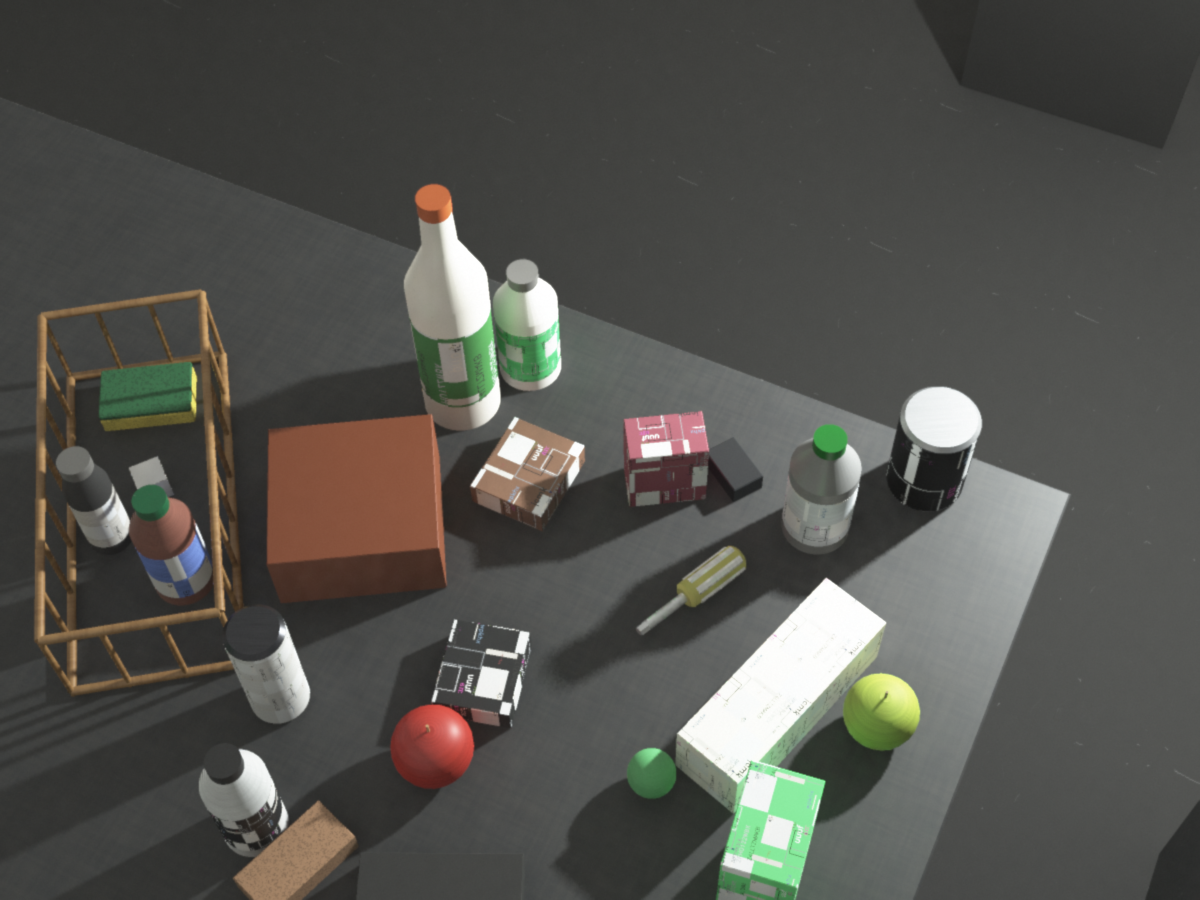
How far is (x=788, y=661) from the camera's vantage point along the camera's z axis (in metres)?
1.453

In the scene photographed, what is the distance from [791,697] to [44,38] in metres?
2.159

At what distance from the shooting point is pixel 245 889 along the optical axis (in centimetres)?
139.4

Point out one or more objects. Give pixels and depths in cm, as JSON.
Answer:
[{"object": "bottle", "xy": [242, 799], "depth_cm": 134.9}]

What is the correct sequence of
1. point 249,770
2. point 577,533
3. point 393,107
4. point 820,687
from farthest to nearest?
point 393,107 > point 577,533 > point 820,687 > point 249,770

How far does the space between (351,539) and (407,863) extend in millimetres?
295

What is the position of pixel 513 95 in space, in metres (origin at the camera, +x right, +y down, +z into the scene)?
(-0.149, -0.611, 2.900)

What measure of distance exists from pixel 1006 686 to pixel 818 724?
862 millimetres

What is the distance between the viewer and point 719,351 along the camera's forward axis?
259.2 cm

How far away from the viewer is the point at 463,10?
3.019 m

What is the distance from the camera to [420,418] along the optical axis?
1.591 m

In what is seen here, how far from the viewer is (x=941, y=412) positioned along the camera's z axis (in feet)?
5.060

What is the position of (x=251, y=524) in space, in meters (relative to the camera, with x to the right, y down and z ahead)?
(-0.335, 0.072, 1.617)

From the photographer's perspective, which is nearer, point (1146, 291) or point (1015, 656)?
point (1015, 656)

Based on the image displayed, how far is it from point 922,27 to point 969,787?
1.423 metres

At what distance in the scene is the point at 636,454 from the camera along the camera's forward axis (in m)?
1.552

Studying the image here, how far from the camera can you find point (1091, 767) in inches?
86.98

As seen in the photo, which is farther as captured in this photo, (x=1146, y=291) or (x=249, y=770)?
(x=1146, y=291)
